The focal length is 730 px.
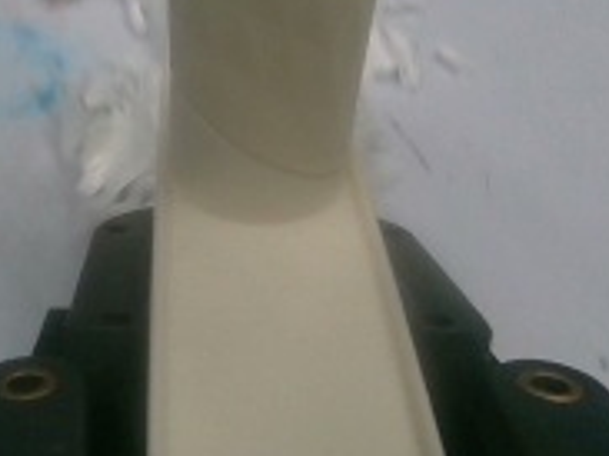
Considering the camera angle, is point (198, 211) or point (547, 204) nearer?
point (198, 211)

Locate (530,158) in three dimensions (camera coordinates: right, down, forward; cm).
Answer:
(6.9, -2.2, 24.0)

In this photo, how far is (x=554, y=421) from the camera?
0.231 feet

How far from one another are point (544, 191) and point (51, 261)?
147mm

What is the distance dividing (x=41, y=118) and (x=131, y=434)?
0.156m

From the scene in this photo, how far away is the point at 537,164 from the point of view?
0.238m

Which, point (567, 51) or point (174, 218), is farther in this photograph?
point (567, 51)

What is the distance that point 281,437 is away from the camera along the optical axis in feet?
0.233

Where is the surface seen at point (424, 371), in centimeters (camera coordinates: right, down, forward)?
(1.3, 1.6, 8.2)

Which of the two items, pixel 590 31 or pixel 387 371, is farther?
pixel 590 31

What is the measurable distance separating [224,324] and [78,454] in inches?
0.99

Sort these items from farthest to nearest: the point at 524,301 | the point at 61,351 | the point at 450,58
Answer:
the point at 450,58
the point at 524,301
the point at 61,351

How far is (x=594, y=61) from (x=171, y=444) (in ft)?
0.805

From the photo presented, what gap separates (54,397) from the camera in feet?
0.220

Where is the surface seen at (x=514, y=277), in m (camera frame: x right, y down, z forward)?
(0.057, 0.014, 0.212)

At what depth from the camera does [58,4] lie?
0.234 metres

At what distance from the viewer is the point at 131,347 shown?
79 millimetres

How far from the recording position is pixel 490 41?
0.267 metres

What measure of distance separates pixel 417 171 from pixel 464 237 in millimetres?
25

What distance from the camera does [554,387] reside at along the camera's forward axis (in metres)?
0.077

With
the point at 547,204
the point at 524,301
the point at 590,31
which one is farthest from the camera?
the point at 590,31

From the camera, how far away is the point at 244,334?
80 mm
